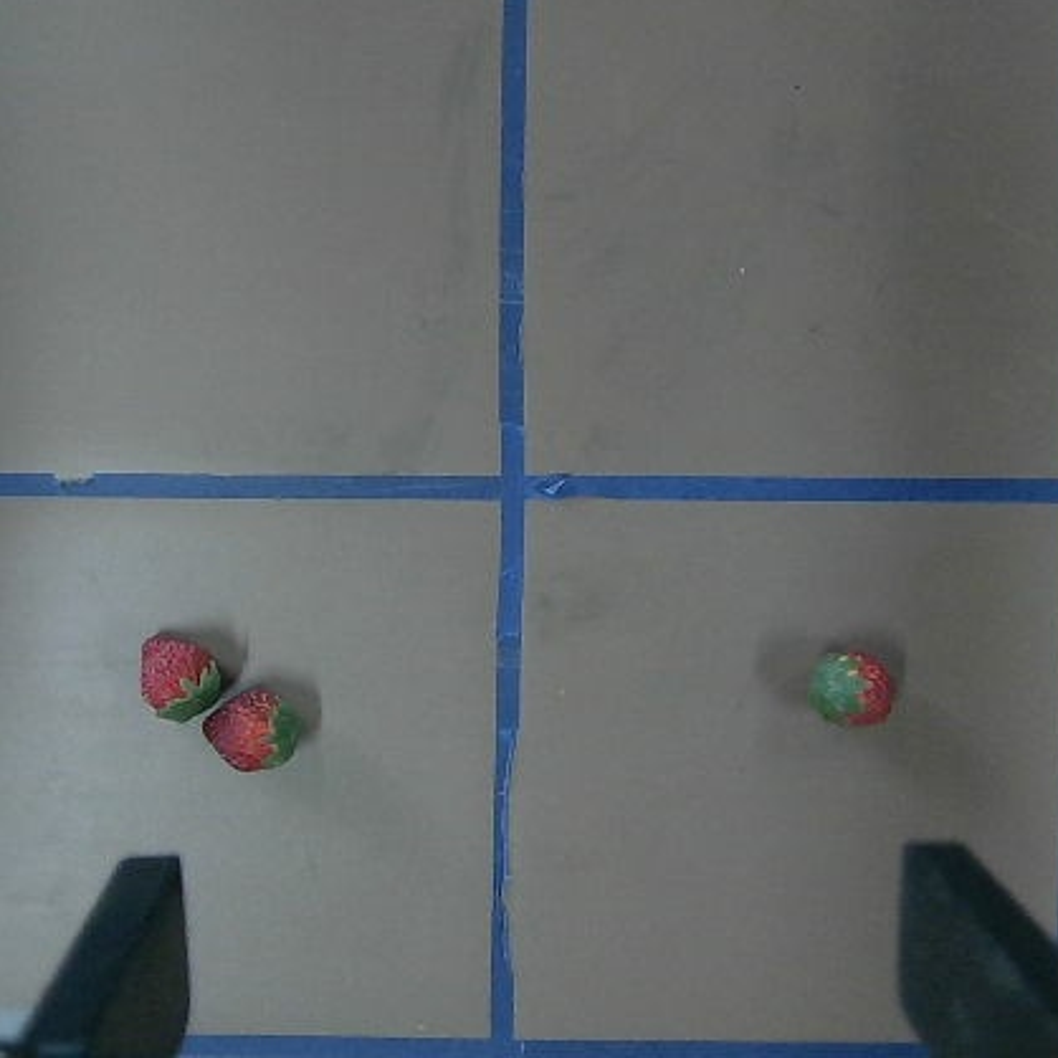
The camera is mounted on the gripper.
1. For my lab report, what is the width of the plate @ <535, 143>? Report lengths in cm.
plate not found
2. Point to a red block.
not visible
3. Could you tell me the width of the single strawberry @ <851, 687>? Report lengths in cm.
about 3.3 centimeters
